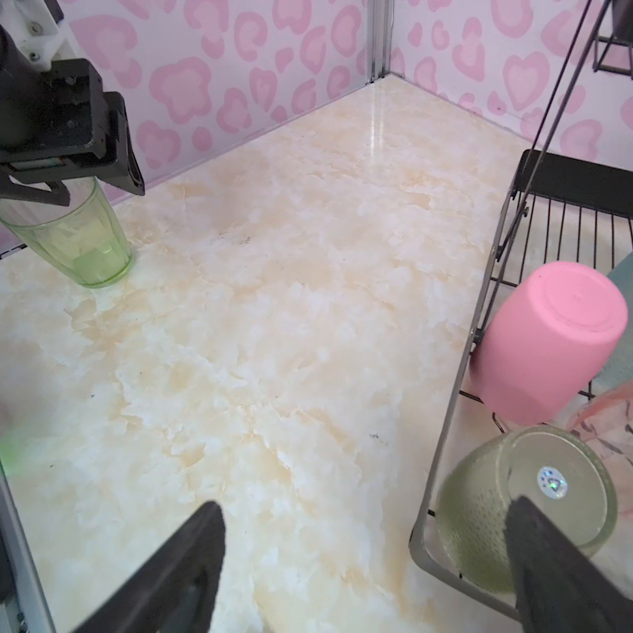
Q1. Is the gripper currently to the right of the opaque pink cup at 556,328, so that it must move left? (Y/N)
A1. N

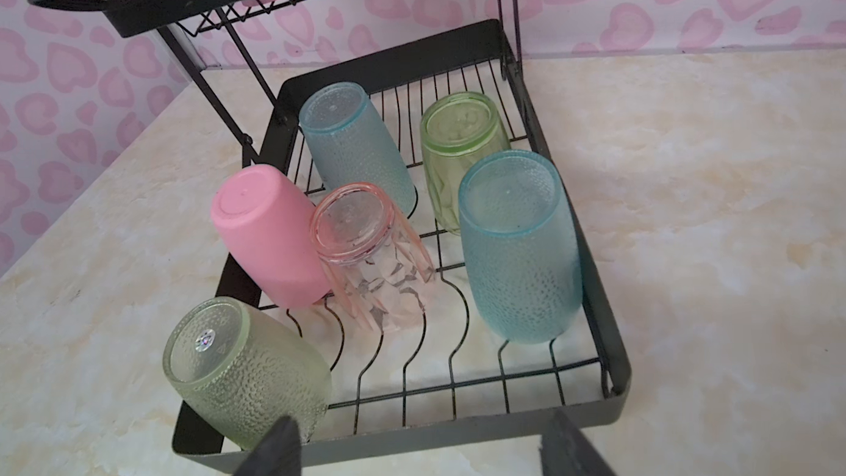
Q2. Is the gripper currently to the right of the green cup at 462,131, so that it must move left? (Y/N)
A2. N

